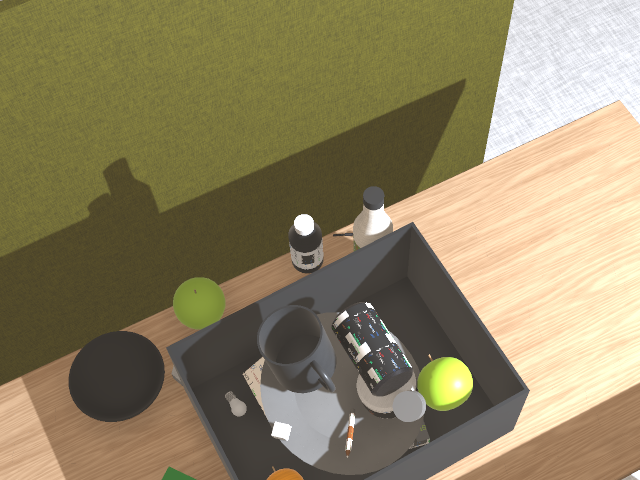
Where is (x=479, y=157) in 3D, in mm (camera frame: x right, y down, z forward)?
(393, -203, 2505)

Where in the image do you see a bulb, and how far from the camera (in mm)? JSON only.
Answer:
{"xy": [236, 404], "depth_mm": 1518}

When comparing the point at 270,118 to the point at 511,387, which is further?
the point at 270,118

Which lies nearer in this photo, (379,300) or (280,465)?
(280,465)

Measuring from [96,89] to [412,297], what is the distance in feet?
2.011

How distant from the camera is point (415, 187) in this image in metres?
2.474

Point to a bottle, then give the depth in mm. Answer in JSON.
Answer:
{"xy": [306, 244], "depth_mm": 1567}

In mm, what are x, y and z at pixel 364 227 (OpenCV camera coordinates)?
(65, -18, 1494)

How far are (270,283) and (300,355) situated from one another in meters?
0.225

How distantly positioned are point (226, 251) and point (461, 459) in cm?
95.1

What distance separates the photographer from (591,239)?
165.6cm

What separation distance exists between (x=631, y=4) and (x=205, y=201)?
4.881ft

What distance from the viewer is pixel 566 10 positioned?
2.871 meters

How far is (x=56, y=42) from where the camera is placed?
5.016ft

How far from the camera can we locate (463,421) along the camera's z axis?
151.6cm

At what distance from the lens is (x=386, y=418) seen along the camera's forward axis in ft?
4.714

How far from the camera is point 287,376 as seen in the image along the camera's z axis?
1.370 meters

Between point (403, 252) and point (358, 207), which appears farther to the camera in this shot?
point (358, 207)

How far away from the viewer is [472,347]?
4.887ft
